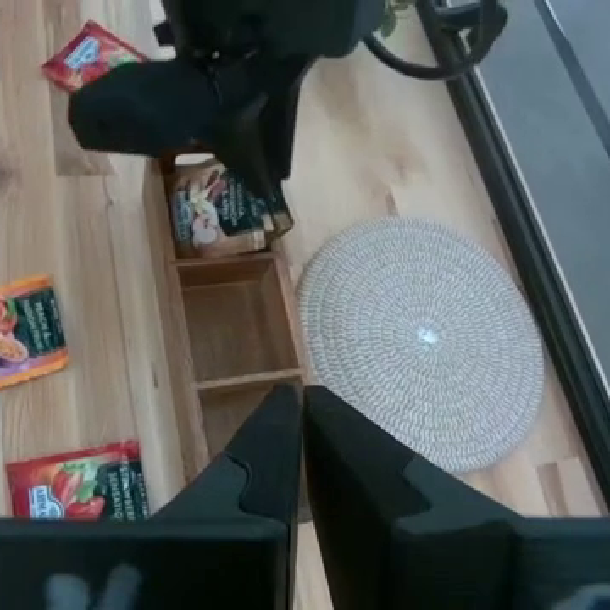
Tell me whether the jaws would still fall short of the wooden tray seen at x=232, y=336 once pushed 10 cm along their axis. Answer yes or no. Answer: Yes
Tell me whether the jaws would still fall short of the dark label seen at x=36, y=331 once pushed 40 cm along their axis. Answer yes or no. Answer: No
Tell me whether the jaws would still fall short of the woven disc seen at x=417, y=319 once pushed 70 cm along their axis. Answer yes or no. Answer: No
Should the hand be moved left or right to match up with the wooden tray seen at x=232, y=336? Reply in plain English. Answer: Left, no doubt.
Determine whether the woven disc seen at x=417, y=319 is positioned to the right of the gripper in the frame. Answer yes or no. Answer: Yes
How far to the left or right of where the gripper is pointing is the dark label seen at x=36, y=331 (cm)? Reply in plain English. Answer: About 14 cm left, I think.
